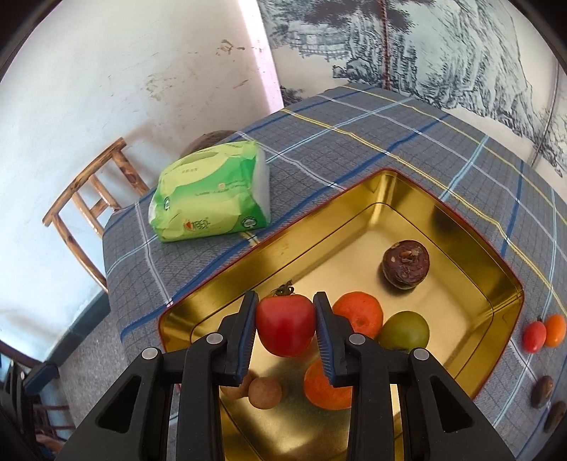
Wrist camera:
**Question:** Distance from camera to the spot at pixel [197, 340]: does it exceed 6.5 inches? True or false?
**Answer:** False

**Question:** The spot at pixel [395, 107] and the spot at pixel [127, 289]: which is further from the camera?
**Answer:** The spot at pixel [395, 107]

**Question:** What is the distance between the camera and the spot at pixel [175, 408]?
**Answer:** ~5.8 inches

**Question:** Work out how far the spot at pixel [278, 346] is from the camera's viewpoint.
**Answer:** ~3.9 inches

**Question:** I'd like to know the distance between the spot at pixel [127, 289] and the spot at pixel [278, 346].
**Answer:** ~8.5 inches

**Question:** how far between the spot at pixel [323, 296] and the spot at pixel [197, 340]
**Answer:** ~2.6 inches

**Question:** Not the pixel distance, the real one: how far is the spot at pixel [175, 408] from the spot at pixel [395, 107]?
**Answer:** ~23.5 inches

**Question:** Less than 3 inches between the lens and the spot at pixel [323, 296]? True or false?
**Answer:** False

